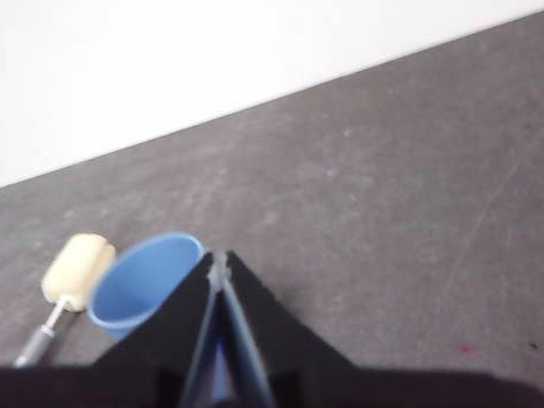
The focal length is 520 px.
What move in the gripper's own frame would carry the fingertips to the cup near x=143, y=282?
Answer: It needs 0.053 meters to the left, 0.139 meters down and 0.199 meters forward.
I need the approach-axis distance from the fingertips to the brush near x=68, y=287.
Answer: 0.324 meters or so.
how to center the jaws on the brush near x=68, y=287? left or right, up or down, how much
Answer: 0.149 meters to the left and 0.228 meters down, then it's aligned.
